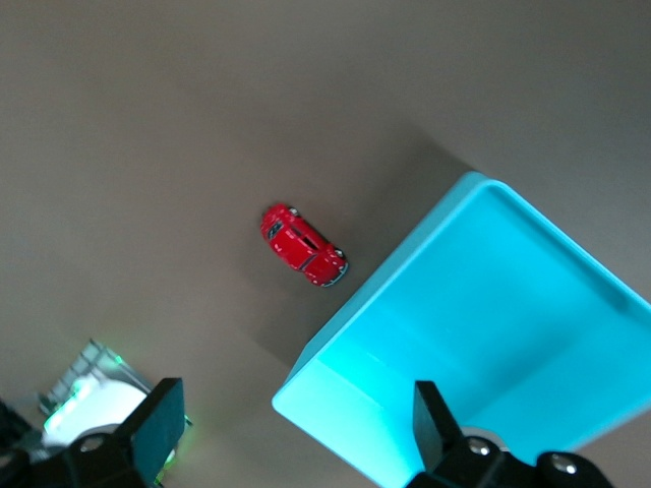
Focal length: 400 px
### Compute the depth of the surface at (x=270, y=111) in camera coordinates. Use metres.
0.382 metres from the camera.

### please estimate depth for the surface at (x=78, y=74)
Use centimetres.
I'd say 42.0 centimetres.

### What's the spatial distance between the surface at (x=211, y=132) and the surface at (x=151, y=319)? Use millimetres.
I'd say 261 millimetres.

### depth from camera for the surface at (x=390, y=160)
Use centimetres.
I'd say 36.8 centimetres.

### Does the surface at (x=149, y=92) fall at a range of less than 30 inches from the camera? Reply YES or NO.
YES

